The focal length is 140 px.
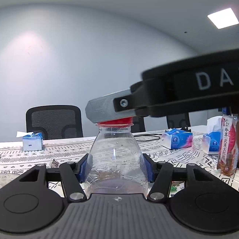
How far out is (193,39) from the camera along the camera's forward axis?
7.938ft

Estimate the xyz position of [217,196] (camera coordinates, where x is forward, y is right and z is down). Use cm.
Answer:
(4.9, 5.2, 3.9)

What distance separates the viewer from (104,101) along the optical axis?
9.5 cm

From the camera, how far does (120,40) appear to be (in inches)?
74.38

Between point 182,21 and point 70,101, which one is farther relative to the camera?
point 182,21

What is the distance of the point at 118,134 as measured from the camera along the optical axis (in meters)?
0.115

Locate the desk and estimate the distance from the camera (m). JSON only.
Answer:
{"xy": [6, 158], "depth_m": 0.398}

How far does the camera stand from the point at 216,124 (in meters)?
0.453

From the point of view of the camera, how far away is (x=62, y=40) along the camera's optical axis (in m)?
1.511

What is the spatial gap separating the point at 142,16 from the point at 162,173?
104.98 inches

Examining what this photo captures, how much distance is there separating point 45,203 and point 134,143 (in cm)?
8.6

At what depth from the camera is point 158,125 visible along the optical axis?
2.154 meters

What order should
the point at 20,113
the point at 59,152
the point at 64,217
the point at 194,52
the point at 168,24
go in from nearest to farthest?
1. the point at 64,217
2. the point at 59,152
3. the point at 20,113
4. the point at 168,24
5. the point at 194,52

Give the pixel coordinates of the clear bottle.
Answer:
(115, 161)

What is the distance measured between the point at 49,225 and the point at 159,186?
61 millimetres

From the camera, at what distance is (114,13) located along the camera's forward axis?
72.63 inches

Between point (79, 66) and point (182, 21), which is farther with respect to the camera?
point (182, 21)

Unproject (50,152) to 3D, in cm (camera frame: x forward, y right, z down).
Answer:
(53.3, -30.5, 14.3)

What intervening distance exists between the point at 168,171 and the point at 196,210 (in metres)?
0.044
